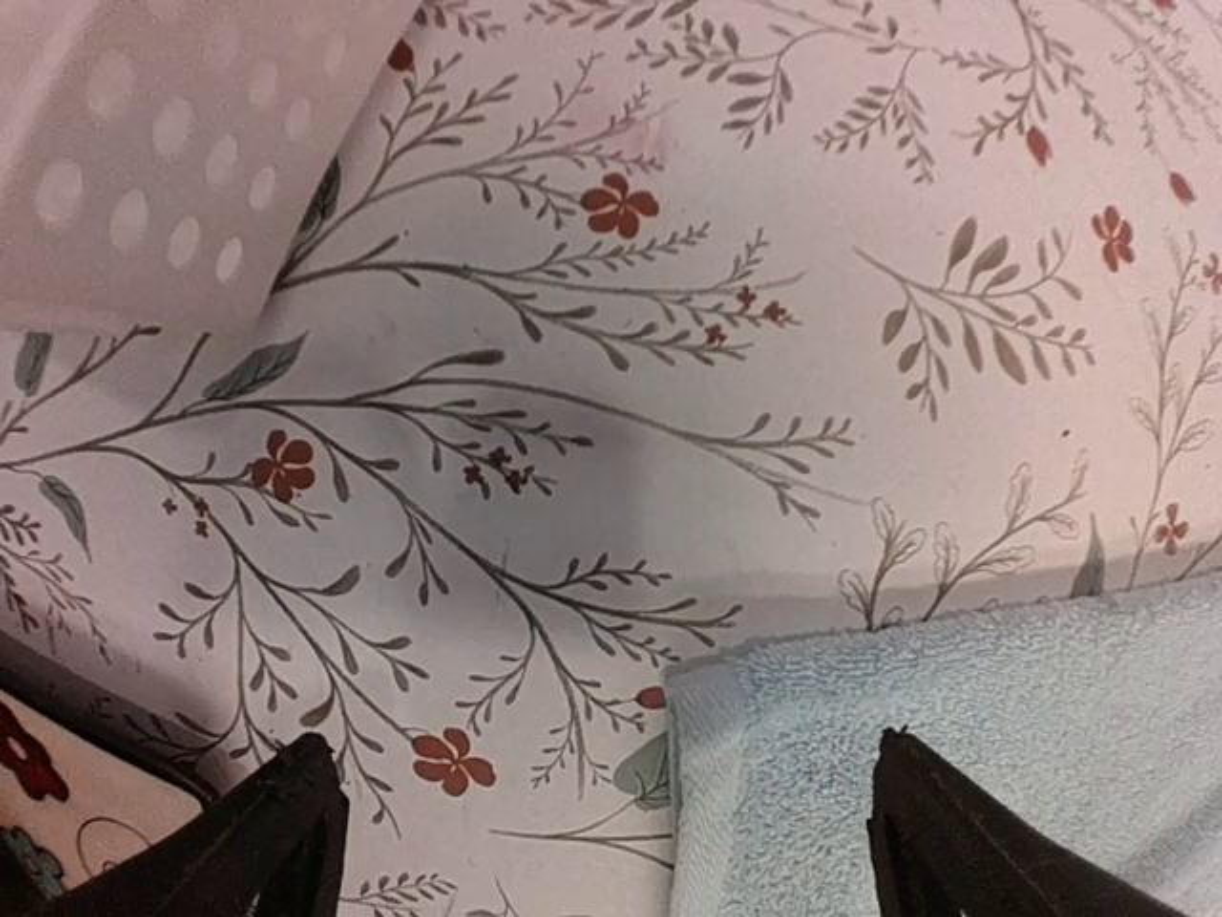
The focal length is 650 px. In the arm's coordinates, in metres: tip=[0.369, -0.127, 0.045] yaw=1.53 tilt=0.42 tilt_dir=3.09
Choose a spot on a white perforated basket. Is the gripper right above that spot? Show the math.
White perforated basket: pixel (172, 128)
Where the gripper would land: (607, 688)
Offset right in the picture ≈ -0.063 m
Offset up in the picture ≈ 0.100 m
Picture right, in the arm's axes = (cos(yaw), sin(yaw)) = (cos(1.53), sin(1.53)) = (0.041, 0.999)
Picture up, in the arm's axes = (-sin(yaw), cos(yaw)) = (-0.999, 0.041)
Move = offset right × picture right + offset up × picture up = -0.063 × (0.041, 0.999) + 0.100 × (-0.999, 0.041) = (-0.102, -0.059) m
Goal = tip + move = (0.369, -0.127) + (-0.102, -0.059) = (0.267, -0.186) m
Length of the move = √((-0.102)² + (-0.059)²) = 0.118 m
Lined up (within 0.02 m)? 0.118 ≥ 0.02, so no
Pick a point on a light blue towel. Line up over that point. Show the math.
Light blue towel: pixel (1079, 707)
Where the gripper would land: (607, 688)
Offset right in the picture ≈ 0.126 m
Offset up in the picture ≈ -0.019 m
Picture right, in the arm's axes = (cos(yaw), sin(yaw)) = (cos(1.53), sin(1.53)) = (0.041, 0.999)
Picture up, in the arm's axes = (-sin(yaw), cos(yaw)) = (-0.999, 0.041)
Move = offset right × picture right + offset up × picture up = 0.126 × (0.041, 0.999) + (-0.019) × (-0.999, 0.041) = (0.024, 0.125) m
Goal = tip + move = (0.369, -0.127) + (0.024, 0.125) = (0.393, -0.002) m
Length of the move = √(0.024² + 0.125²) = 0.127 m
Lined up before the move (within 0.02 m)? 0.127 ≥ 0.02, so no
